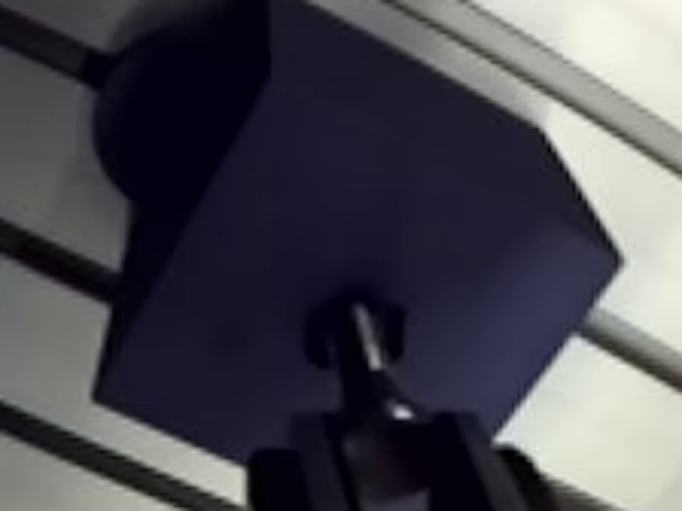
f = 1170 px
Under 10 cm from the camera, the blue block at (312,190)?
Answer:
no
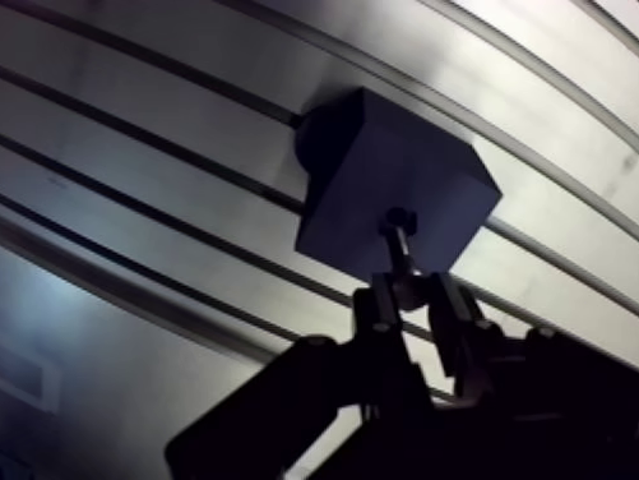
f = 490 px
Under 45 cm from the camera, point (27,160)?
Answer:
yes
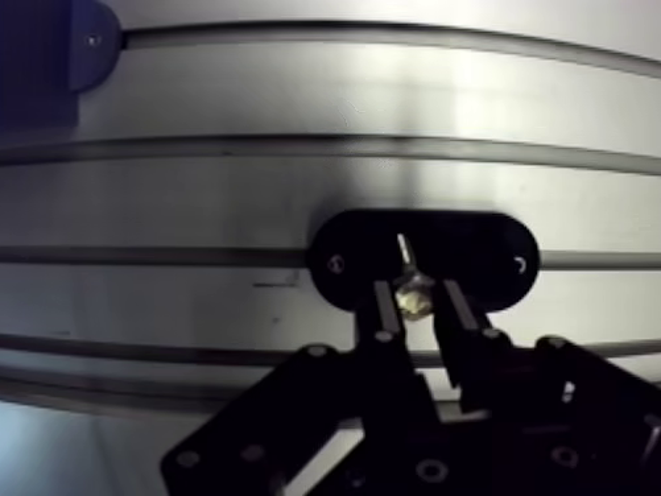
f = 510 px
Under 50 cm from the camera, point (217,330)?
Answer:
yes
